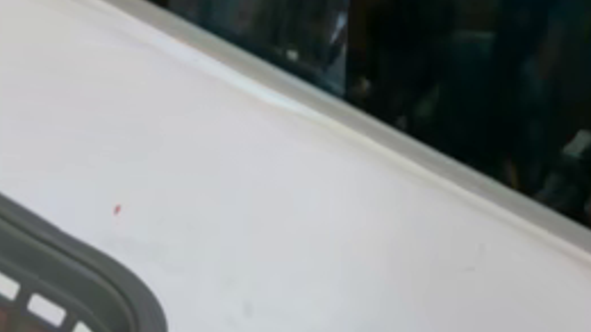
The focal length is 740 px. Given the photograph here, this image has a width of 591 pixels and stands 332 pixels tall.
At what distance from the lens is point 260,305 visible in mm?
812

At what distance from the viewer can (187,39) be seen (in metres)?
0.771

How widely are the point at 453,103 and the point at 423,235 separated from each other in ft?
0.459

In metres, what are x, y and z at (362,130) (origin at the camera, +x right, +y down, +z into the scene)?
(0.070, -0.037, 0.766)

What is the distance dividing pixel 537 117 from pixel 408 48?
150 millimetres

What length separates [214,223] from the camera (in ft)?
2.620

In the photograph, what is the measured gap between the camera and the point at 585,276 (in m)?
0.754

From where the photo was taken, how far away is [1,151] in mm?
816

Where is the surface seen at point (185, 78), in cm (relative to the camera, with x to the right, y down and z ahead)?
(-11.4, -9.1, 76.8)

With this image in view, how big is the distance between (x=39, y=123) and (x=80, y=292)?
1.272 feet

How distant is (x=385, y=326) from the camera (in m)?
0.796

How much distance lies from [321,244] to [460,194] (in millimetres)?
154

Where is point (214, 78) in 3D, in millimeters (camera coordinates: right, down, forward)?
(-83, -91, 764)

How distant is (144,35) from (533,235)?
0.449 metres

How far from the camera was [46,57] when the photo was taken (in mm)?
785

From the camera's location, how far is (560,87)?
2.438ft

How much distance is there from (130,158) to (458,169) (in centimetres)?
34.8

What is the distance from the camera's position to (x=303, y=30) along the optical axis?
30.35 inches
